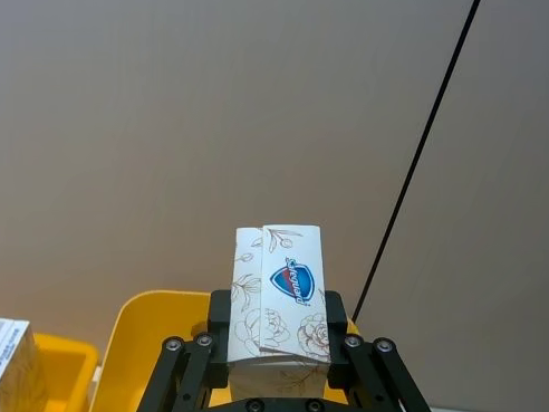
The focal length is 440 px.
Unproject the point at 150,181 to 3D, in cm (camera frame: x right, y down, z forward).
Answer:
(-9.6, -1.9, 33.4)

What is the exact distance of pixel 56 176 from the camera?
0.329 m

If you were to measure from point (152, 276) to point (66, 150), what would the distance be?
0.130m

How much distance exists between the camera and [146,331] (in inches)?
14.89

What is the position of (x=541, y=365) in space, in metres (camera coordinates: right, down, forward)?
(0.267, 0.160, 0.447)

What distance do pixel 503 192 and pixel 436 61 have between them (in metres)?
0.120

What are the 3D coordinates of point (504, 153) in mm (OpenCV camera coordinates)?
(168, -38, 330)

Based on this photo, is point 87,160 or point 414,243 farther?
point 414,243

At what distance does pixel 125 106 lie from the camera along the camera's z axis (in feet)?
0.996

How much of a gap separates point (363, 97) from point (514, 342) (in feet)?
0.968

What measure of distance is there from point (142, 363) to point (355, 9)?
33.8 centimetres

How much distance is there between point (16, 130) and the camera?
12.18 inches

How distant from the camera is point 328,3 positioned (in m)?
0.275

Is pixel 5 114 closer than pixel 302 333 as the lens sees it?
No

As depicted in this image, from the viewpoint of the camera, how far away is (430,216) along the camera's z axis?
0.357m

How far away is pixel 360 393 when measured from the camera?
0.453 feet

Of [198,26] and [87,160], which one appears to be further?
[87,160]

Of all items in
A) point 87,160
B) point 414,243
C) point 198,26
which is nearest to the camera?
point 198,26

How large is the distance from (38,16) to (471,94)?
0.949 feet

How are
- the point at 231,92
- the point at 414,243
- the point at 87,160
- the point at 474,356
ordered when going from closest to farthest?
the point at 231,92 < the point at 87,160 < the point at 414,243 < the point at 474,356

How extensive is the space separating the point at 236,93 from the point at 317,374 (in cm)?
20.8

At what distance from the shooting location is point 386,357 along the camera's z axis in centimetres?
14.6

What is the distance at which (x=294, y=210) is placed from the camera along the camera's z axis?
0.351 meters
